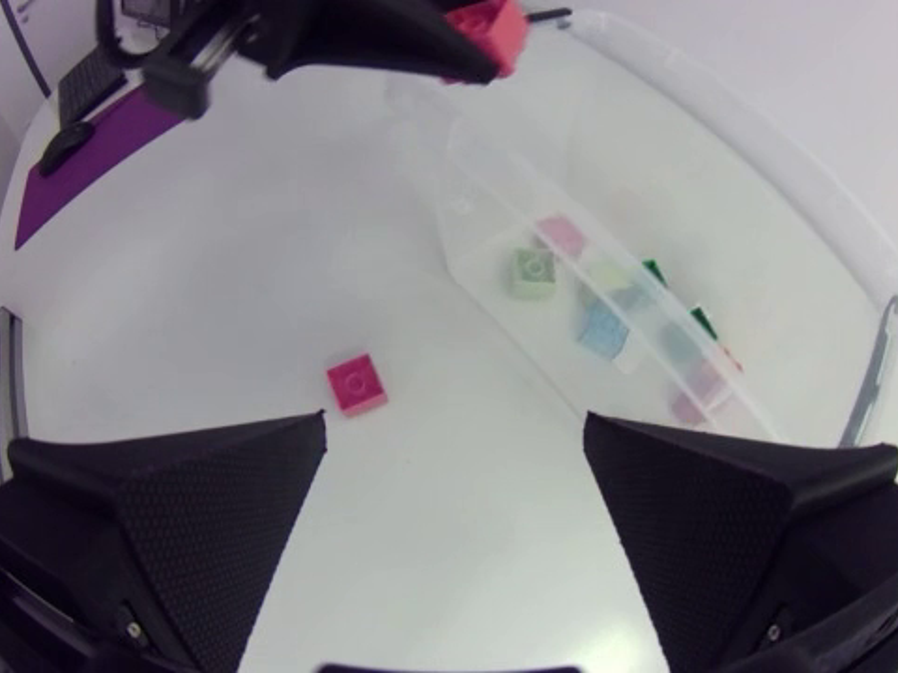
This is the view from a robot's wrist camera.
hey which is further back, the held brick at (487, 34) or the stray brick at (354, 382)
stray brick
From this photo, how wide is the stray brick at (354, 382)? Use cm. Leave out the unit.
3.3
